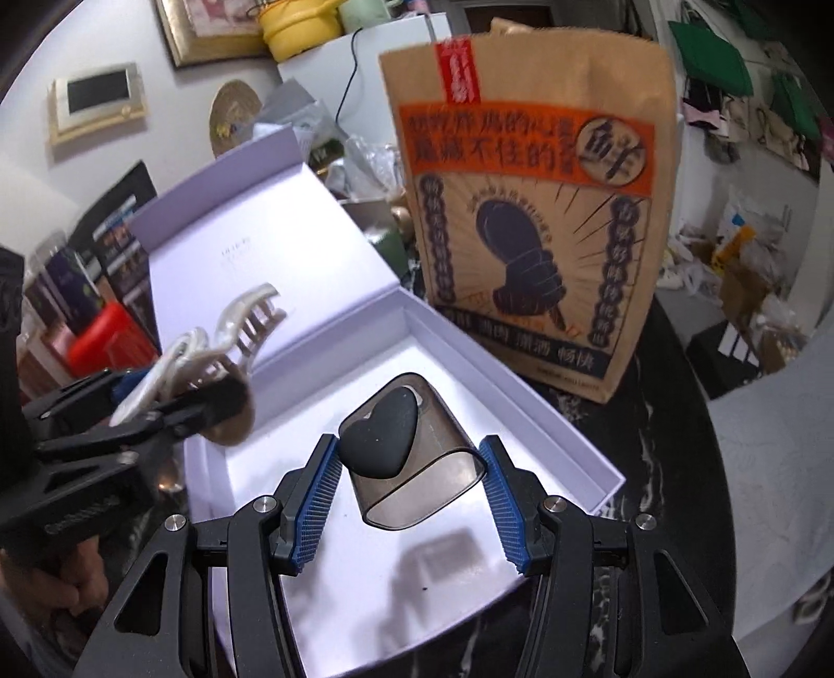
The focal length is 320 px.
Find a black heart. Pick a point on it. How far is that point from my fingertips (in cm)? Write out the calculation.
Where the fingertips would meet: at (413, 444), depth ≈ 12.9 cm
Black heart: at (375, 446), depth ≈ 9.6 cm
Forward = object depth - fingertip depth = 9.6 - 12.9 = -3.3 cm
Right of the fingertips ≈ -1.2 cm
Down from the fingertips ≈ -0.9 cm
Straight-line distance = sqrt(forward^2 + right^2 + down^2) = sqrt((-3.3)^2 + (-1.2)^2 + (-0.9)^2) = 3.6 cm
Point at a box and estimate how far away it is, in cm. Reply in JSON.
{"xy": [256, 217], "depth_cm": 28.4}
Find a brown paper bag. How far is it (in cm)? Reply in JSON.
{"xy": [537, 142], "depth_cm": 11.9}
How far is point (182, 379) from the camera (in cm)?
11.7
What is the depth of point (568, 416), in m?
0.21
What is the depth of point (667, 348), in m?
0.22
